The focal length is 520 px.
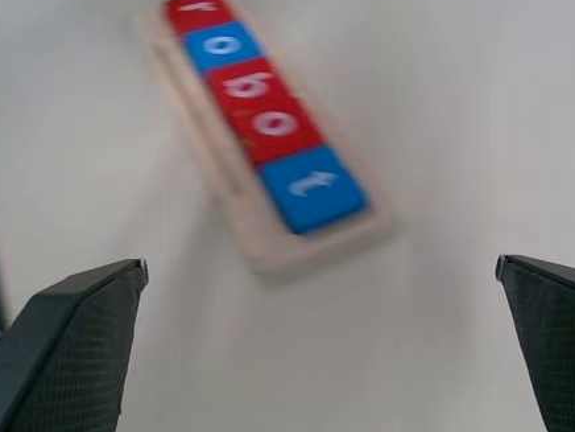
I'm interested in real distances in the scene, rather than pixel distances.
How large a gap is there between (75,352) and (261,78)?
0.632 feet

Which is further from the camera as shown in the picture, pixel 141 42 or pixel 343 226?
pixel 141 42

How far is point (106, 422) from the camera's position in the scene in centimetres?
8.0

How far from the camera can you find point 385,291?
0.177 m

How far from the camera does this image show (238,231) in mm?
193

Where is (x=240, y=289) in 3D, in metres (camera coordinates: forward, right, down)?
(0.182, -0.016, 0.026)

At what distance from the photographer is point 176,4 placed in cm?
28.1

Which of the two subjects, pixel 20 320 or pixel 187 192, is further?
pixel 187 192

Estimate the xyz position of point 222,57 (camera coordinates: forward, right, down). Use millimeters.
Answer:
(253, -31, -76)

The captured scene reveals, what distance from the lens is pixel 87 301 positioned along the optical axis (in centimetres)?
7.5

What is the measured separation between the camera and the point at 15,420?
0.184ft

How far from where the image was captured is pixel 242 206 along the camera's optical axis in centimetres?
19.8

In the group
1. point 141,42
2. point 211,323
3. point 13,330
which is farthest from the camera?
point 141,42

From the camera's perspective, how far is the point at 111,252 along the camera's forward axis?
0.194 metres

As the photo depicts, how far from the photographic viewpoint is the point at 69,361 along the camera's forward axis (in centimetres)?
6.8

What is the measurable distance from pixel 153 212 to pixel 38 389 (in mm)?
147

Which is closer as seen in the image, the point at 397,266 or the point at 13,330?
the point at 13,330

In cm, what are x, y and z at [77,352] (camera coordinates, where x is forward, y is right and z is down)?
(7.1, -2.9, 1.8)

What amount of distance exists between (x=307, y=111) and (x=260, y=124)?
23 millimetres

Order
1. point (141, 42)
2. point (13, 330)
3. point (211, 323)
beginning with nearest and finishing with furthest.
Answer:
point (13, 330) < point (211, 323) < point (141, 42)

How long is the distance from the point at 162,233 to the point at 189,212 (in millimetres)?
13

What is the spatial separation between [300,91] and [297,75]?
0.012 metres

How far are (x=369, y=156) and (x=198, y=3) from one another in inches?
5.52
